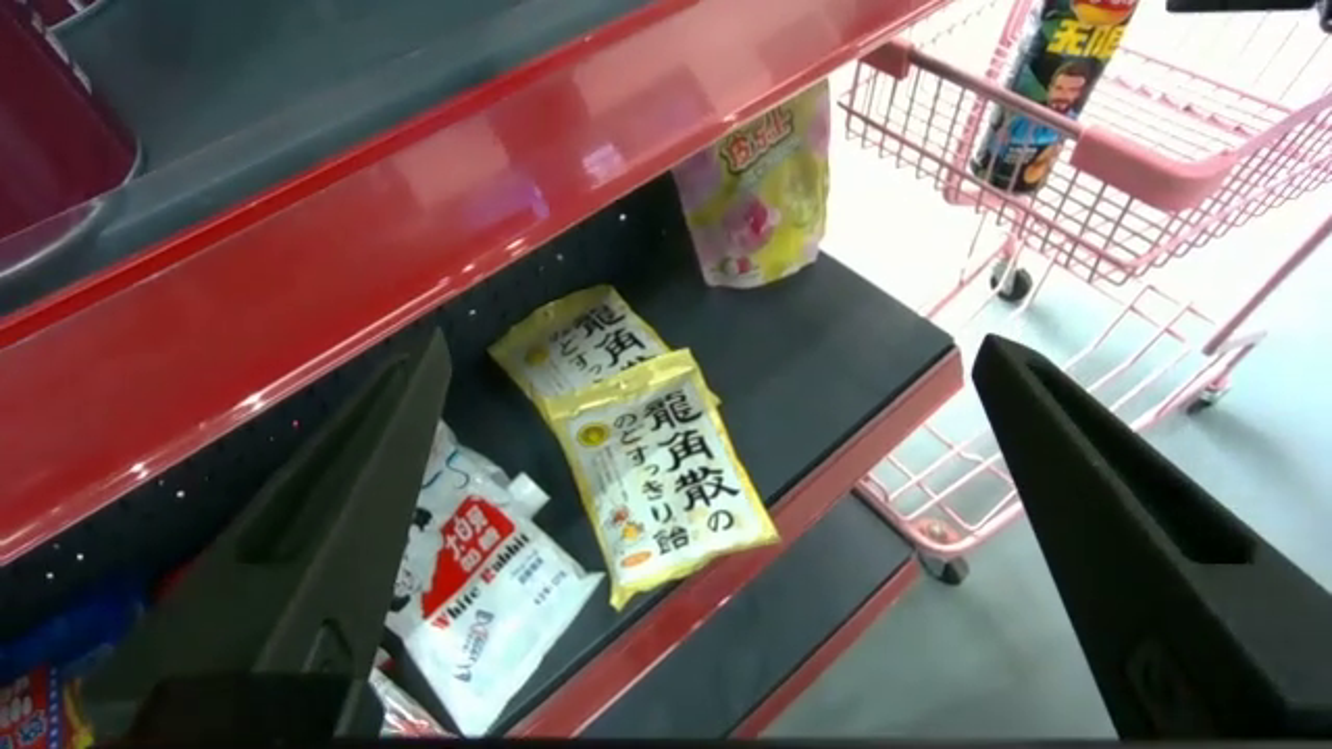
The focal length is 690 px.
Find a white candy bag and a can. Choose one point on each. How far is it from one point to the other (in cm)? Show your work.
White candy bag: pixel (492, 589), depth ≈ 48.7 cm
Can: pixel (1010, 148), depth ≈ 55.5 cm
Gap in the image plane ≈ 52.6 cm
Depth gap = 55.5 - 48.7 = 6.8 cm
Distance = sqrt(gap in the image plane^2 + depth gap^2) = sqrt(52.6^2 + 6.8^2) = 53.0 cm
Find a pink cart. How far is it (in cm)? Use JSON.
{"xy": [1245, 82], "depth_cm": 66.5}
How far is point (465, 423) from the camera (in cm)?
61.0
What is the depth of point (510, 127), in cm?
17.1
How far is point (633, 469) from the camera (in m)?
0.543
